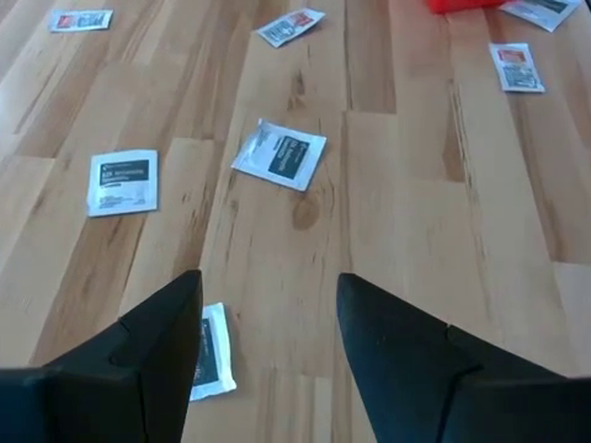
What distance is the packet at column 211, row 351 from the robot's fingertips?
about 13.6 cm

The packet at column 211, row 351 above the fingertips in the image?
no

